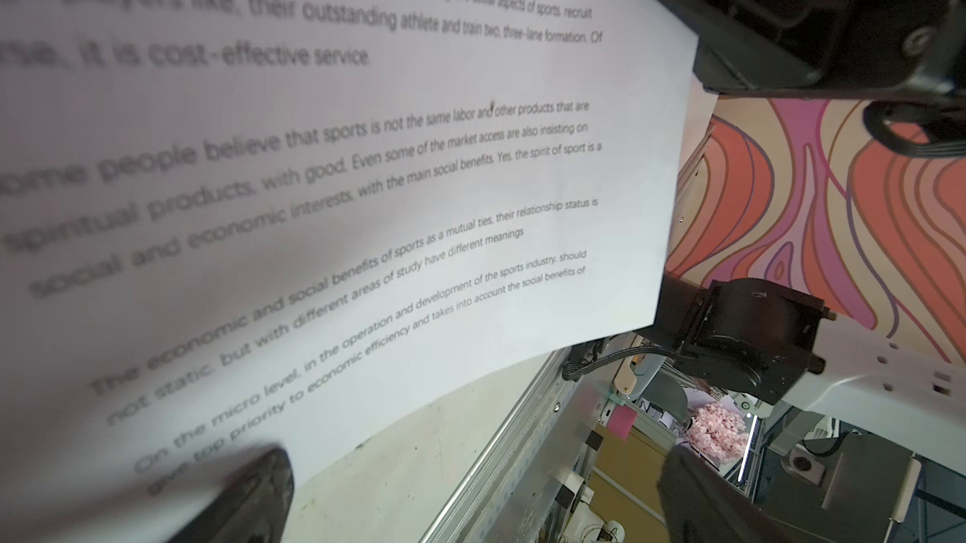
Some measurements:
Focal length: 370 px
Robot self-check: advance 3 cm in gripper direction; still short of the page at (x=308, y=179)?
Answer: No.
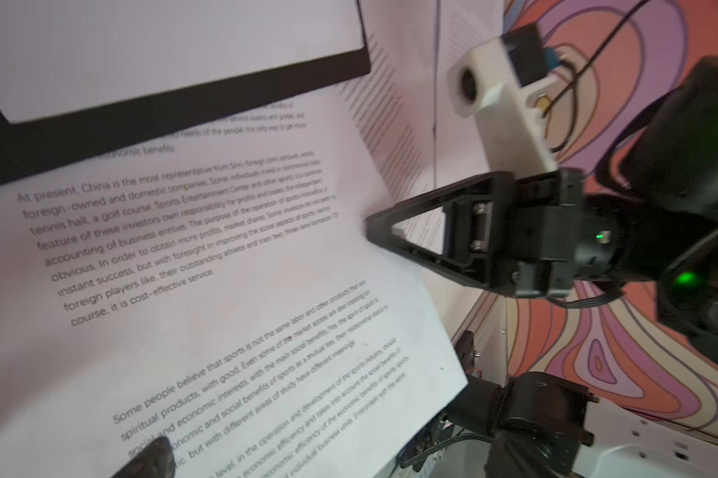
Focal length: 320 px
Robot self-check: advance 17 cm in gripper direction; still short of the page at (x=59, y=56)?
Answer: No.
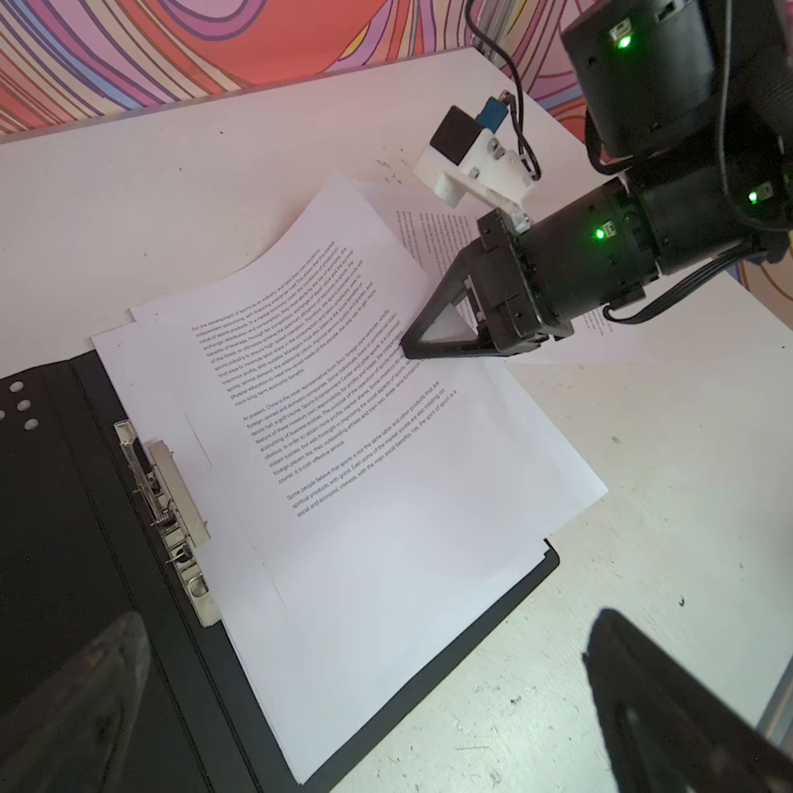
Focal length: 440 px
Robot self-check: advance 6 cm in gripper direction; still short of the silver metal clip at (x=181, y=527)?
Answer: Yes.
